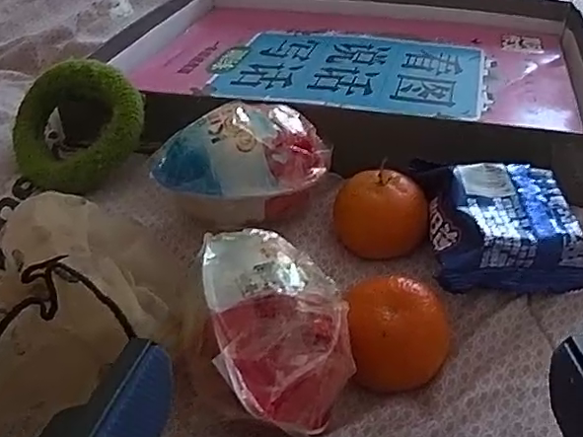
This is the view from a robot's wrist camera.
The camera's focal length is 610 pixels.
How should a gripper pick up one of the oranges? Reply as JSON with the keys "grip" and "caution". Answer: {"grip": "close the jaws gently around the widest part of the fruit", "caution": "avoid squeezing hard, since the fruit can bruise or split, and it may roll"}
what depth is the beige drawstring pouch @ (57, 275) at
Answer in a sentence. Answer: The camera is 6.6 in from the beige drawstring pouch @ (57, 275).
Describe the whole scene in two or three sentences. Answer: Several items are spread out on a light patterned cloth, including two orange citrus fruits, two clear-wrapped packages with red or pink parts, and a shiny blue packet. A fuzzy green ring and a beige pouch with a dark cord are on the left. Behind them is a dark-edged open box or tray holding something pink and blue with large Chinese characters.
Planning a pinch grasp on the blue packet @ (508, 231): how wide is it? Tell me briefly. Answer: The blue packet @ (508, 231): about 2.3 in.
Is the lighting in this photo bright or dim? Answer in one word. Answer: Dim
